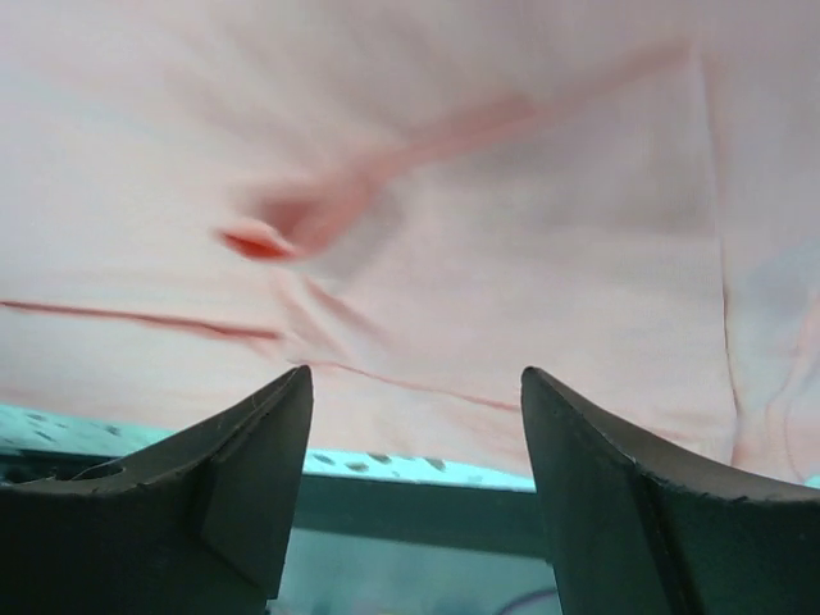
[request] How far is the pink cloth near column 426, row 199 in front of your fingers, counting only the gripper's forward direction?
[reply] Looks like 7.3 centimeters.
